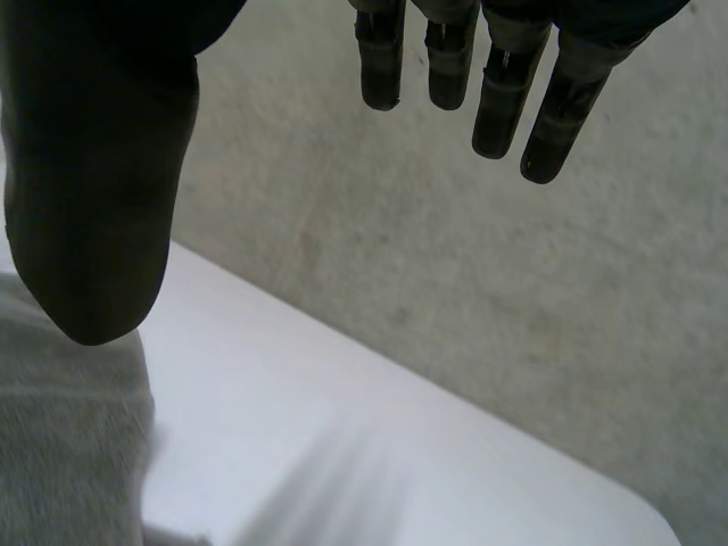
Q: Roughly how far is the spot at pixel <272, 224> from the spot at pixel <606, 142> in the actual scene (millimetres)? No need to be exact.
A: about 503 mm
Q: From the spot at pixel <280, 41>, how far is the spot at pixel <669, 61> (millimetres)? No need to be exact.
A: about 541 mm
Q: What is the distance between the camera and the spot at pixel <272, 224> (millimetres)? No need to be exact.
A: about 739 mm
Q: Please tell me the depth of the spot at pixel <669, 61> as seen from the camera. (in millimetres) No need to be exact.
A: about 559 mm
Q: how far between the spot at pixel <309, 337> and the spot at pixel <663, 515>
(in millimetres) No need to be exact.
A: about 560 mm
Q: Which is nearer in depth, the spot at pixel <280, 41> or the spot at pixel <606, 142>?
A: the spot at pixel <606, 142>
